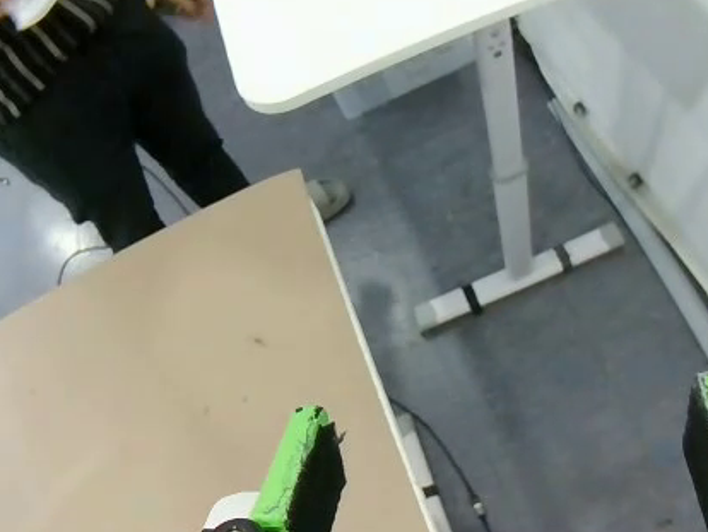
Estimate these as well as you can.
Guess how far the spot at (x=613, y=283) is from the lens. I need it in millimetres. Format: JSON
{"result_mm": 1196}

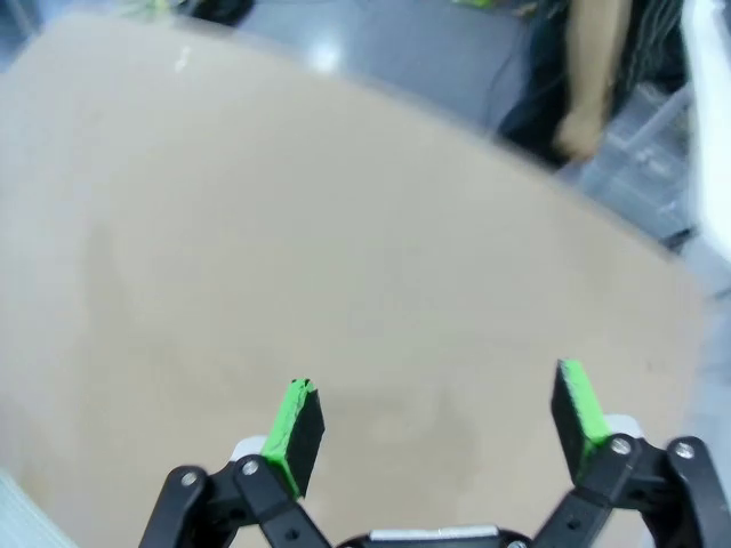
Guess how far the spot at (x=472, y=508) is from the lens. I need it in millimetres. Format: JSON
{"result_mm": 333}

